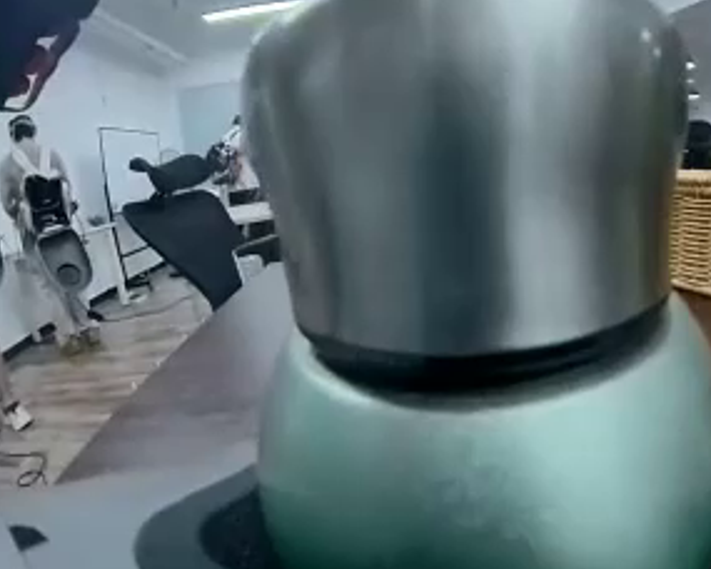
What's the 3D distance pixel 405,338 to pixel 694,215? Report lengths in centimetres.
29.7 cm
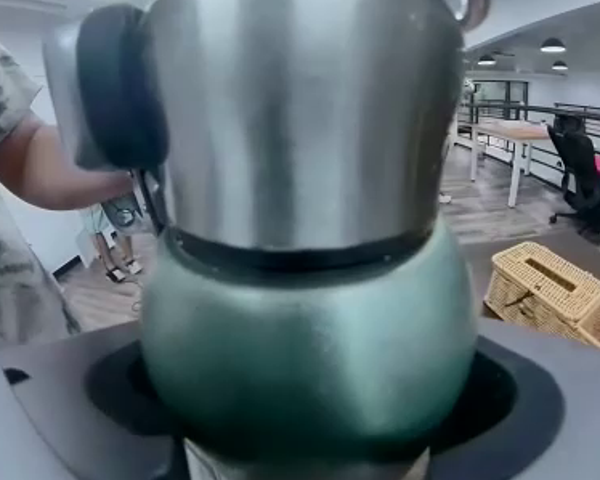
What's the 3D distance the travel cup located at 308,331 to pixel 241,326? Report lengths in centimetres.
2.1 cm
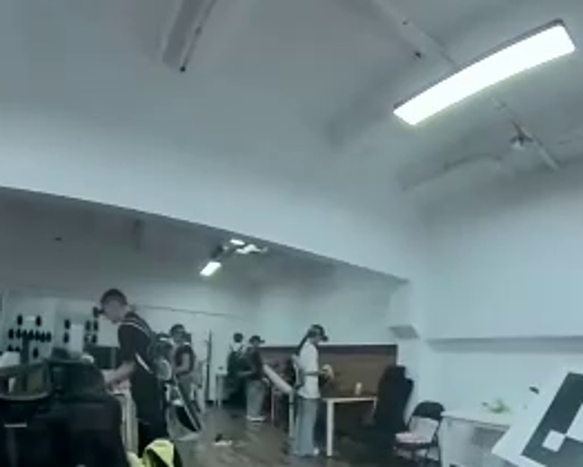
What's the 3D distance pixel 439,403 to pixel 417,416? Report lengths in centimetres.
31.4 cm
